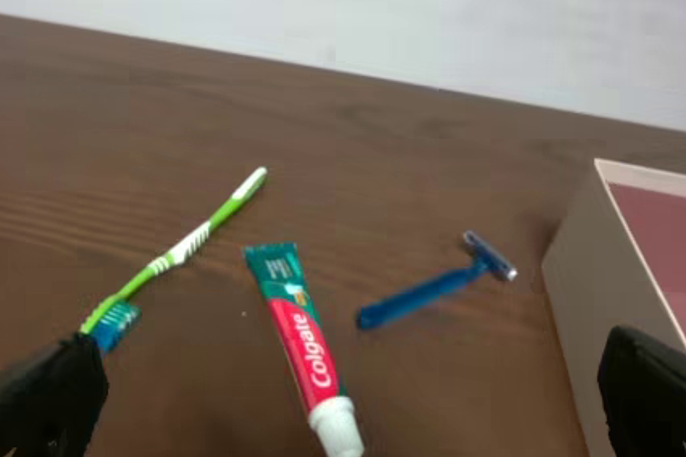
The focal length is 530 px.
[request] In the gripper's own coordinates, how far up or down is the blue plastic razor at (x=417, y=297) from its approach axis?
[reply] 14 centimetres down
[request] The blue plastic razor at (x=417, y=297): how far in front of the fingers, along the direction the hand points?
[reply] approx. 19 centimetres
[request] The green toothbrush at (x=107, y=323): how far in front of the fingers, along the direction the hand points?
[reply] approx. 14 centimetres
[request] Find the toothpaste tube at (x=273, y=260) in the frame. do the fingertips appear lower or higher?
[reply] lower
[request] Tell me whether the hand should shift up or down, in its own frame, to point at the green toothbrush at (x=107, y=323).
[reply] down
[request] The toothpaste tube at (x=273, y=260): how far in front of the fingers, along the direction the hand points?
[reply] approx. 20 centimetres
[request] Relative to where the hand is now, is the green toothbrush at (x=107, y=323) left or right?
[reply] left
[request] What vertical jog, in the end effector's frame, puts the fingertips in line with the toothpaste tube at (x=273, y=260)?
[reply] 12 centimetres down
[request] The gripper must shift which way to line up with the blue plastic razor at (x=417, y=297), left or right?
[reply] right
